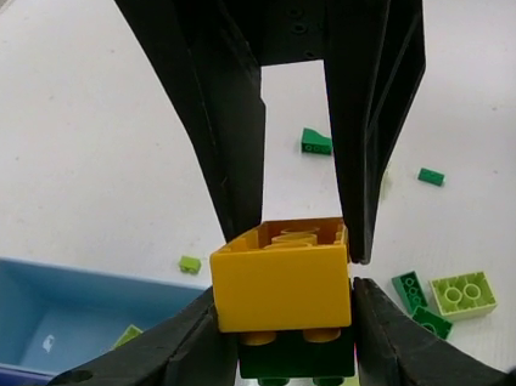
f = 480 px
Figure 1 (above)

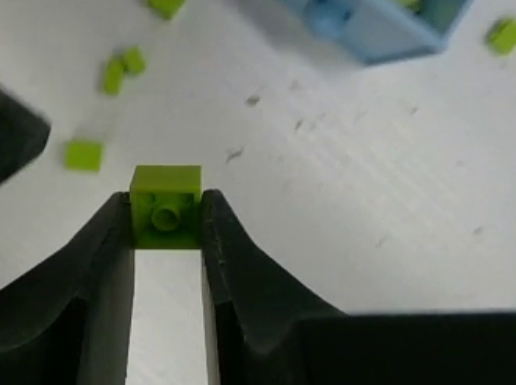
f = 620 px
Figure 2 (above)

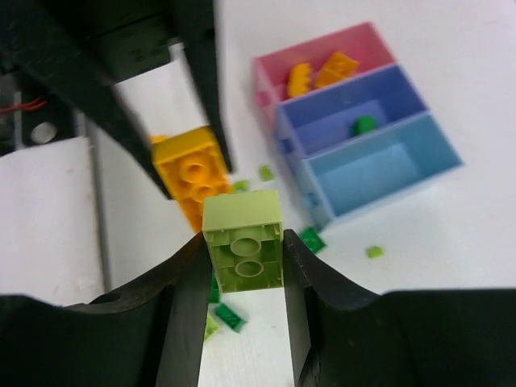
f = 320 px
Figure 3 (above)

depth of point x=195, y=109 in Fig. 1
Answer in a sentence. Relative to the camera, point x=195, y=109 in Fig. 1 sits at a depth of 5.4 in.
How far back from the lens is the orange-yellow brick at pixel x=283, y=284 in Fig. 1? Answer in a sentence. Looking through the camera, the orange-yellow brick at pixel x=283, y=284 in Fig. 1 is about 4.2 in away.
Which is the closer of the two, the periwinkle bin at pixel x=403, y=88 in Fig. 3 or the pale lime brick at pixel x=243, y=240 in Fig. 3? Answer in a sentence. Of the periwinkle bin at pixel x=403, y=88 in Fig. 3 and the pale lime brick at pixel x=243, y=240 in Fig. 3, the lower depth value goes to the pale lime brick.
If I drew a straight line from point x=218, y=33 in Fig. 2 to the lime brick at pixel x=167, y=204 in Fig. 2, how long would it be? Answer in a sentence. distance from point x=218, y=33 in Fig. 2 to the lime brick at pixel x=167, y=204 in Fig. 2 is roughly 6.6 in
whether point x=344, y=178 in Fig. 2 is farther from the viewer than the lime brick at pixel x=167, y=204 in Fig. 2 Yes
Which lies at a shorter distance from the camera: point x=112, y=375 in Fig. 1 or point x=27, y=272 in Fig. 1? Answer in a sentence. Between point x=27, y=272 in Fig. 1 and point x=112, y=375 in Fig. 1, the nearer to the camera turns out to be point x=112, y=375 in Fig. 1.
